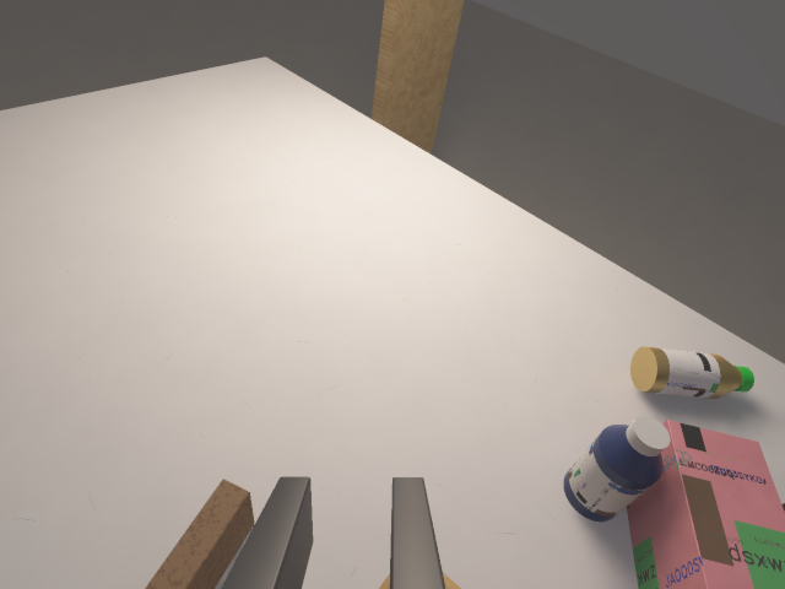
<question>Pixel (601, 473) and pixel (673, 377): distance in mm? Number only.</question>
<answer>194</answer>
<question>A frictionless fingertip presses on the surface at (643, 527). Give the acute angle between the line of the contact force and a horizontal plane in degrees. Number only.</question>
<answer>0</answer>
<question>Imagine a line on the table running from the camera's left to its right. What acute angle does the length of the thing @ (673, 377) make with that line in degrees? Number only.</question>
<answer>1</answer>
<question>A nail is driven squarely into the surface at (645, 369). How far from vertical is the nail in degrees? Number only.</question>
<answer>90</answer>
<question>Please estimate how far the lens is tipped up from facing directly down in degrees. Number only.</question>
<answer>45</answer>
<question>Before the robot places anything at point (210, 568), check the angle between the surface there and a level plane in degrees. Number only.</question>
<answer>90</answer>
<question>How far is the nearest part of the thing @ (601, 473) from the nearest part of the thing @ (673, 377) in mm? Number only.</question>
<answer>119</answer>
